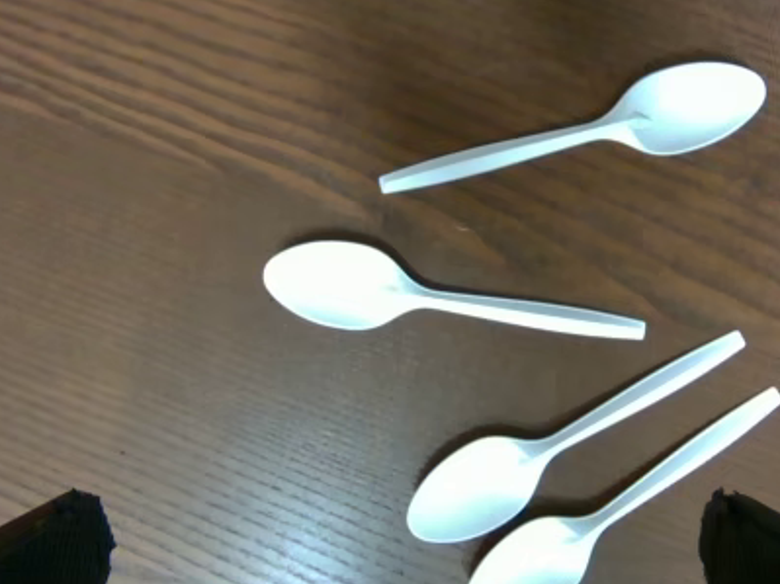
am i left of the white spoon at [339, 282]
Reply YES or NO.
NO
